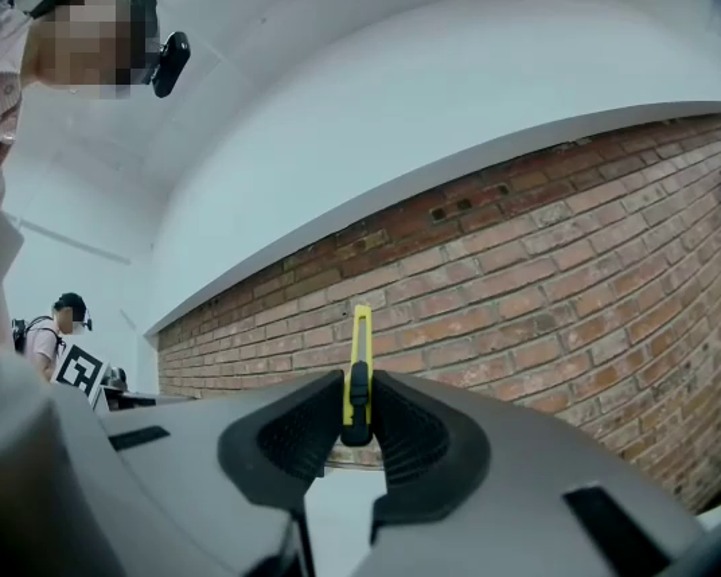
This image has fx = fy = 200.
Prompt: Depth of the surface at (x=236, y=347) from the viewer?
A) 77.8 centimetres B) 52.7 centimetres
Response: A

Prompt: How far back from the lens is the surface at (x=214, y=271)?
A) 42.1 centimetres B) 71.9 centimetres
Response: B

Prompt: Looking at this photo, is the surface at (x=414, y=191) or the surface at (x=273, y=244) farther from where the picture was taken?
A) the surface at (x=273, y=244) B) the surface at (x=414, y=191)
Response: A

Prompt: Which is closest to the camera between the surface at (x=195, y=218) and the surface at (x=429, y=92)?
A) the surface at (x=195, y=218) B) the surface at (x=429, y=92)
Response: B

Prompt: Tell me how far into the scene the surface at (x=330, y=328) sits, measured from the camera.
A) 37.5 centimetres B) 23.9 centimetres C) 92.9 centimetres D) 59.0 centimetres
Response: D

